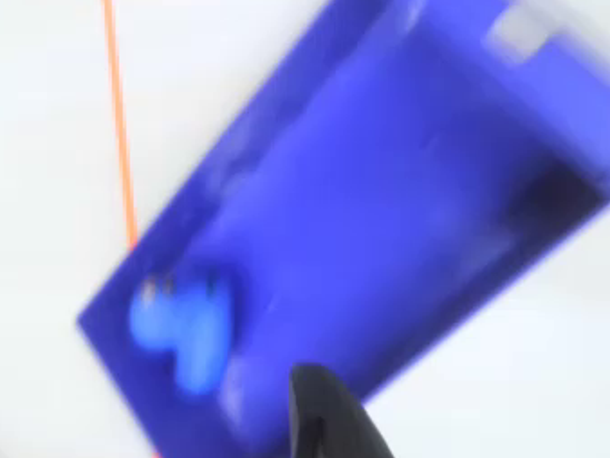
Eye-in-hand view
3D dist pixel [535, 426] to pixel [347, 303]:
0.077 metres
estimated 3D distance, pixel [56, 444] to pixel [239, 386]:
0.131 metres
pixel [574, 6] depth (from camera):
0.240 metres
pixel [56, 444]/pixel [535, 426] farther from lens:
pixel [56, 444]
pixel [378, 258] observed depth:
0.268 metres
